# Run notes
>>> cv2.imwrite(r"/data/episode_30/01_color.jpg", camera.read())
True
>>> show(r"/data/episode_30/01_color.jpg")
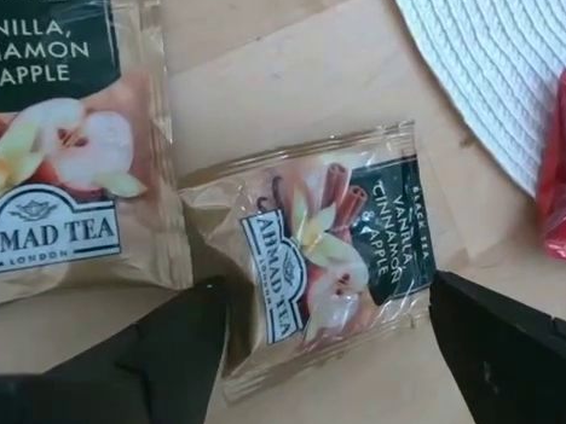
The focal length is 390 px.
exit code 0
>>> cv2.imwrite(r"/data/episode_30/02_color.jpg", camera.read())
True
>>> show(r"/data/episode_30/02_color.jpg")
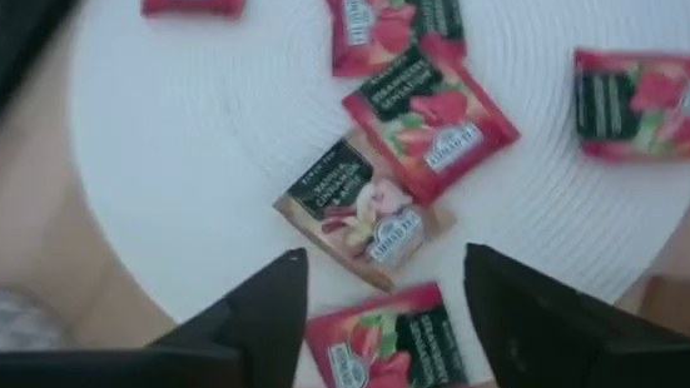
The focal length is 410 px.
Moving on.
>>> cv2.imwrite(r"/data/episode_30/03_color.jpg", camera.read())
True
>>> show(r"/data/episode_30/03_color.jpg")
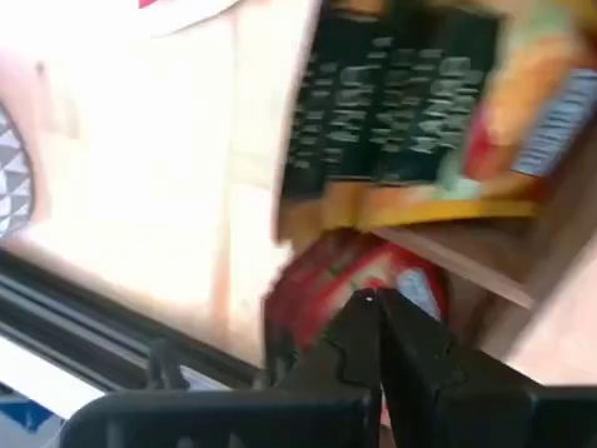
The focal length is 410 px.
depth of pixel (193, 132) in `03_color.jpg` about 198 mm
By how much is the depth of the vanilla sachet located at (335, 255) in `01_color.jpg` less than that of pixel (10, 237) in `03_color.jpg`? 224 mm
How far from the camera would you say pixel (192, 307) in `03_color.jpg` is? about 259 mm
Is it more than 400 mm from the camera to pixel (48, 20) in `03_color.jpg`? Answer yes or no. no
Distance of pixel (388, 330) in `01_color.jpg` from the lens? about 110 mm
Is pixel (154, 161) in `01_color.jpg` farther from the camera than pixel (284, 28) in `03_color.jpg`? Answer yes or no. no
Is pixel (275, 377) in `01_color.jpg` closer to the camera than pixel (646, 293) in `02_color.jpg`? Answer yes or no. yes
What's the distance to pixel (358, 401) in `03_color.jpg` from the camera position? about 35 mm
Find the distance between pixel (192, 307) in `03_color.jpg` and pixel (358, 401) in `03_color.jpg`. about 238 mm
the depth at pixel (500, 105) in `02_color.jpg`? about 215 mm
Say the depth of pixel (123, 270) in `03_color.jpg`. about 276 mm
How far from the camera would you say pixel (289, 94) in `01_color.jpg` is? about 97 mm
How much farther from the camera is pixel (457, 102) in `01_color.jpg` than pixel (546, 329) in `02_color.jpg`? 44 mm
